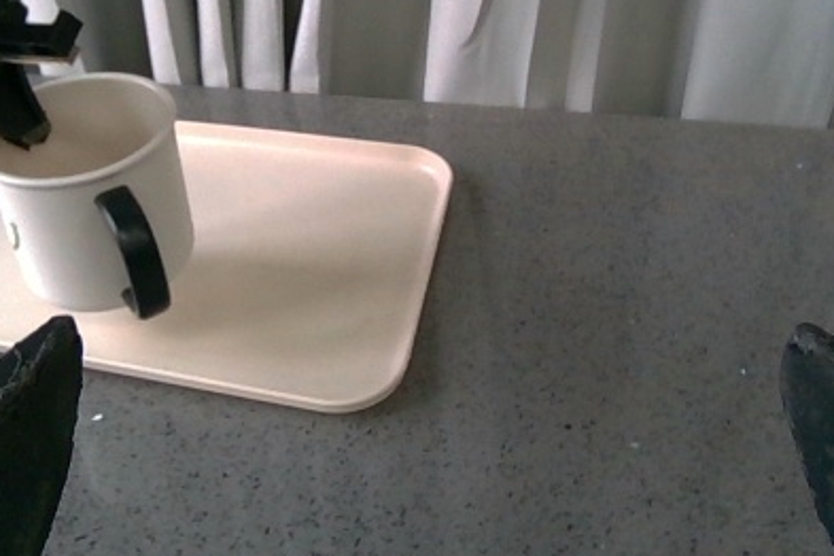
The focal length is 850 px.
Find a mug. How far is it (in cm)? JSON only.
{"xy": [92, 200], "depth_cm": 36.9}
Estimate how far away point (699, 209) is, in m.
0.525
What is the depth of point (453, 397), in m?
0.401
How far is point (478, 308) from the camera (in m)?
0.452
